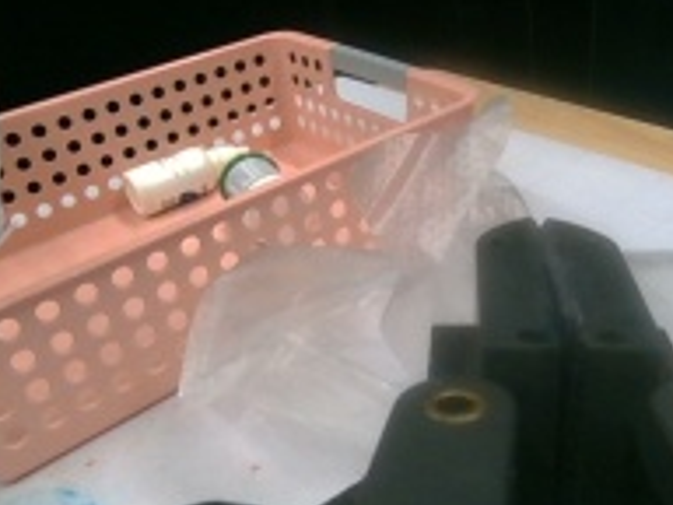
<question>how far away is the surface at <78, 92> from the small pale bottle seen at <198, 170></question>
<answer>approximately 3.2 inches</answer>
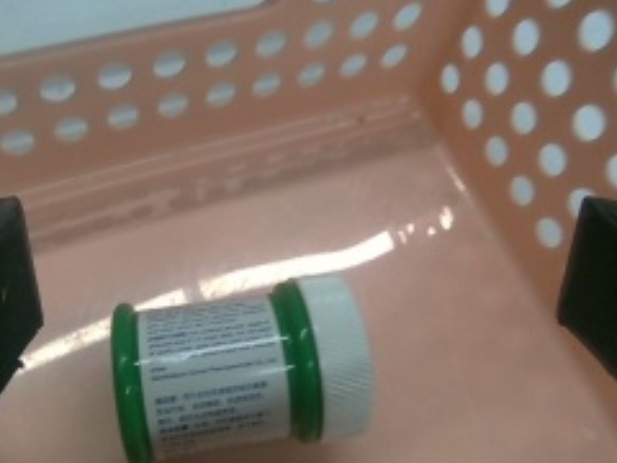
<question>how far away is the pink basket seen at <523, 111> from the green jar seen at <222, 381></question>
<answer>approximately 4.4 inches</answer>
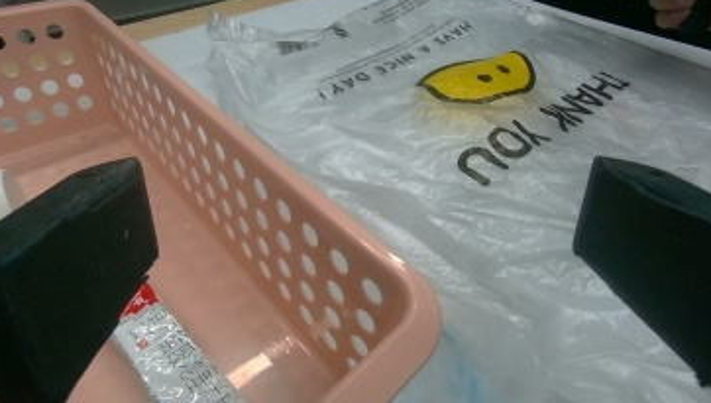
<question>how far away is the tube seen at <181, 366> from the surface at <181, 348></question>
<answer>approximately 0.3 inches</answer>
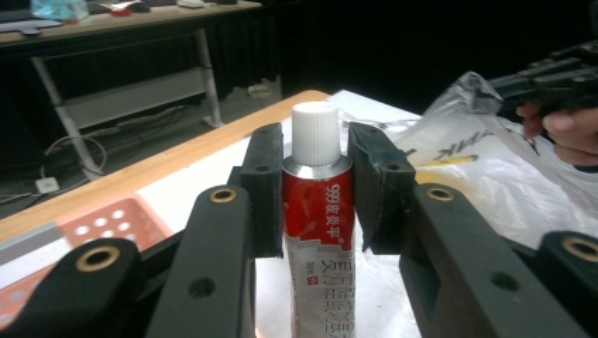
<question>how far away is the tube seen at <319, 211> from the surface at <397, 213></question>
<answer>approximately 1.0 inches</answer>
